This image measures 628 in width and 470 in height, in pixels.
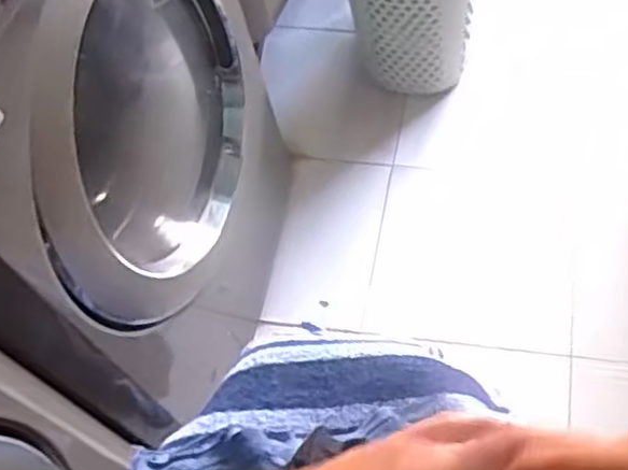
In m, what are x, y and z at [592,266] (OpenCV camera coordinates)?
(0.541, 0.061, 1.347)

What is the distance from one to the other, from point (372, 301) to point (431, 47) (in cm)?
52.9

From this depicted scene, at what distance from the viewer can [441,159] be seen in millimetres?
1526

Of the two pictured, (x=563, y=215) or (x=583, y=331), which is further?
(x=563, y=215)

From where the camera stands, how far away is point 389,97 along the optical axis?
1.622 meters

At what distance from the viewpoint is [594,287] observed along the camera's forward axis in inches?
52.19

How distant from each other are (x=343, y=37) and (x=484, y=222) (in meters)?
0.529

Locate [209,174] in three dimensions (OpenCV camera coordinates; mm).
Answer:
(-152, -91, 1126)

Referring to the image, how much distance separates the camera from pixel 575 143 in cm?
151.3

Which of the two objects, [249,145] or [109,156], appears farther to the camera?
[249,145]

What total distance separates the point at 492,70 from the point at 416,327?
649mm

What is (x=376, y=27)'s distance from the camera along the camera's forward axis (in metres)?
1.420

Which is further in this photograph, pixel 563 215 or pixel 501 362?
pixel 563 215

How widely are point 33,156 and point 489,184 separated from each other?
3.250 ft

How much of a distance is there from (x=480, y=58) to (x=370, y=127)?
0.311 metres

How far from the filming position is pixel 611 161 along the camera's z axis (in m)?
1.472

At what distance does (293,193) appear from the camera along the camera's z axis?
1.659 m

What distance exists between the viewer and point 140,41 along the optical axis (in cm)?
110.7

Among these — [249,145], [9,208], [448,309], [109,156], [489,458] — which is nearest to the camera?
[489,458]

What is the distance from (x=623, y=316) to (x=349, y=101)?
0.754 m

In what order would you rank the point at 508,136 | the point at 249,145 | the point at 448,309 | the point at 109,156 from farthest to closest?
the point at 508,136, the point at 448,309, the point at 249,145, the point at 109,156

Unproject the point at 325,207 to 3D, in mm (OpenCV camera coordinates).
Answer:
(28, -57, 1494)

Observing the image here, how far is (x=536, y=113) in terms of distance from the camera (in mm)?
1560
